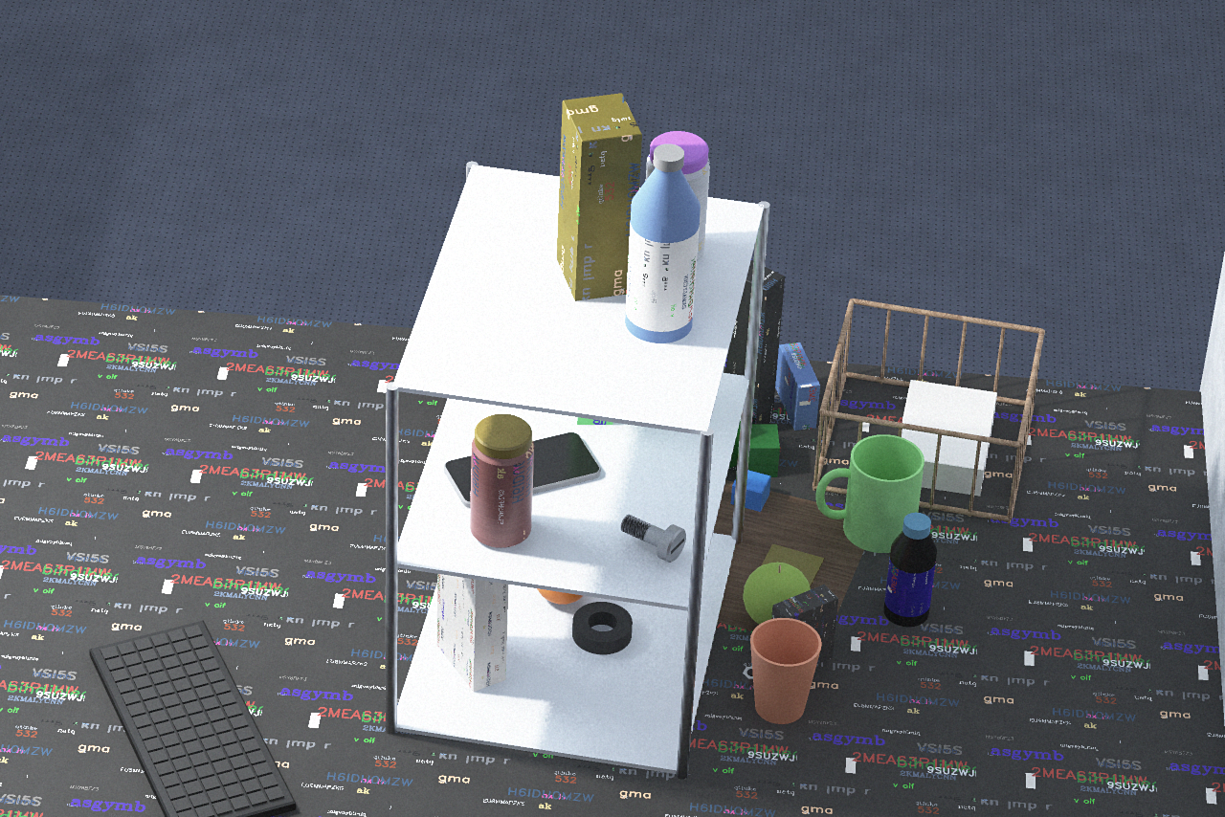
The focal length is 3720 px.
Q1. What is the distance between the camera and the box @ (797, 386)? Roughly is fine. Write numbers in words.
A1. fourteen feet

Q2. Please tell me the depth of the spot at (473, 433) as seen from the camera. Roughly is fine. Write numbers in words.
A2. thirteen feet

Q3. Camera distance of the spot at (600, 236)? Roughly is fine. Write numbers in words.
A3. twelve feet

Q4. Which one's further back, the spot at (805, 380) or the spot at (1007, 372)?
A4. the spot at (1007, 372)

